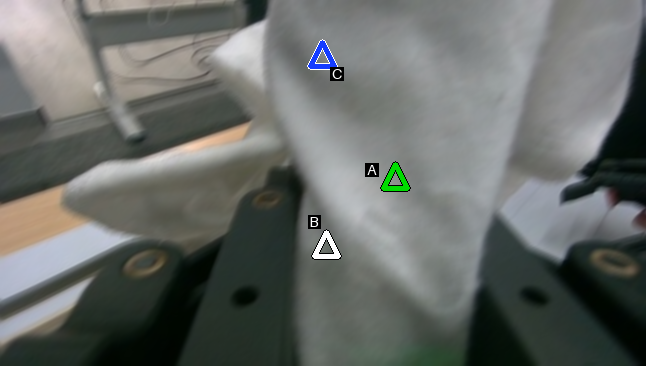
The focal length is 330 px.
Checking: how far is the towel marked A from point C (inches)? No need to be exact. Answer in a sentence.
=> In the real scene, the towel marked A and point C are separated by 1 in, point to point.
